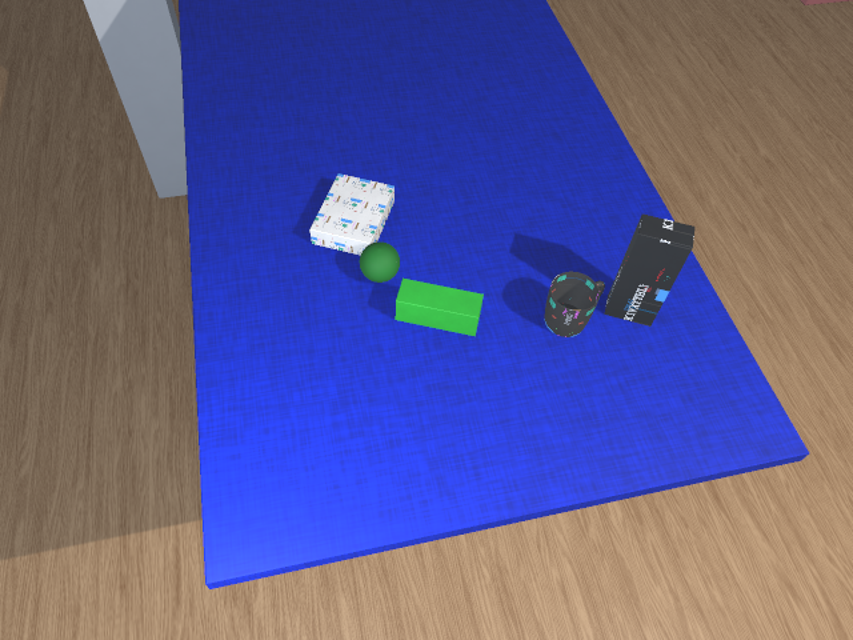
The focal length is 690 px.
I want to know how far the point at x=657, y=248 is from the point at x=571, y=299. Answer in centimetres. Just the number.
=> 19
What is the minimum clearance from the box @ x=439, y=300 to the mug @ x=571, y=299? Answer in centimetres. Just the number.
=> 10
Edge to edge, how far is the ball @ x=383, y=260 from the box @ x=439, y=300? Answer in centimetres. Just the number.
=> 3
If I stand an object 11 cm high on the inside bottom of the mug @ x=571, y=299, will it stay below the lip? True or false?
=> false
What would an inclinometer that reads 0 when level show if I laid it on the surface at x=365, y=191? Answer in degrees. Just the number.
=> 0
